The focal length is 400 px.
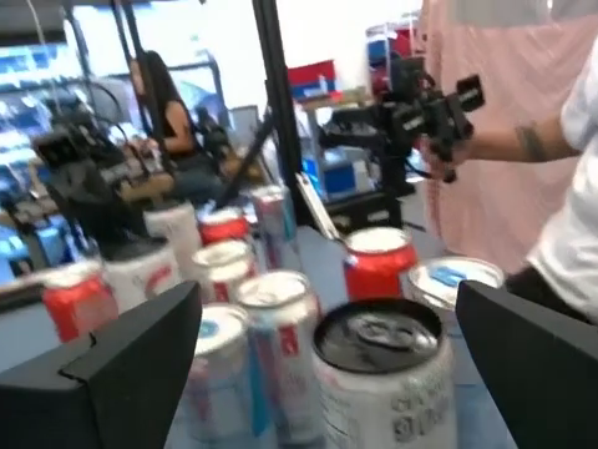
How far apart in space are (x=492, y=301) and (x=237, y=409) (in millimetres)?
203

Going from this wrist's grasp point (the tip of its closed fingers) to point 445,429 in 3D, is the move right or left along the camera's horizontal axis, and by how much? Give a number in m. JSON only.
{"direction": "right", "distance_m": 0.051}

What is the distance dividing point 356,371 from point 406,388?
0.019m

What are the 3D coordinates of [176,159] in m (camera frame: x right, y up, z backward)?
(-0.750, 0.398, -2.448)

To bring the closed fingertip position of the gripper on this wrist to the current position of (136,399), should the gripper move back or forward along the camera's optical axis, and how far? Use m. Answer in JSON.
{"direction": "back", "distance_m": 0.037}

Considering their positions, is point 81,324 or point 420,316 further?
point 81,324

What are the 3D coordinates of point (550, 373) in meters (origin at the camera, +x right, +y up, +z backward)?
(0.046, -0.027, -0.074)

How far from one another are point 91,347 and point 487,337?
0.083m

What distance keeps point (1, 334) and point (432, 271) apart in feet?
2.063

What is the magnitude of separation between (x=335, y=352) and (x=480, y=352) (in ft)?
0.252

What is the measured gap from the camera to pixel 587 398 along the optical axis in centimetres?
6.6

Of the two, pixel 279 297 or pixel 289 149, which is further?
pixel 289 149

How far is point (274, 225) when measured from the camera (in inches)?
22.31

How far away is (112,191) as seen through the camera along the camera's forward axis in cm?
54.1

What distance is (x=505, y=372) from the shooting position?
0.285 feet

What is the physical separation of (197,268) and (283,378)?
0.485 feet

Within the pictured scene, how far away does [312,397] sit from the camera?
1.009ft

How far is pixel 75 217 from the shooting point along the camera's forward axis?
530 millimetres

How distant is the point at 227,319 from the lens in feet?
0.843

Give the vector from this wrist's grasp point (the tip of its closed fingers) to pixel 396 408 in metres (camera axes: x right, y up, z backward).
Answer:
(0.029, -0.049, -0.042)

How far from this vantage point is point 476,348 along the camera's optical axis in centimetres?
9.8

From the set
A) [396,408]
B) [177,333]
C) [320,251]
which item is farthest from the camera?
[320,251]

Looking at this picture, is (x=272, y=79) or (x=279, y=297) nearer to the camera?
(x=279, y=297)

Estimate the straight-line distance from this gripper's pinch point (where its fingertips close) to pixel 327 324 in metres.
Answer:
0.072

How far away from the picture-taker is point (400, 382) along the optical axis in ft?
0.490

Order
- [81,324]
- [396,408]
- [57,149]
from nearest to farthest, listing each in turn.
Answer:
[396,408] → [81,324] → [57,149]

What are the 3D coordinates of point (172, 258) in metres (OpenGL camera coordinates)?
(-0.116, -0.032, -0.368)
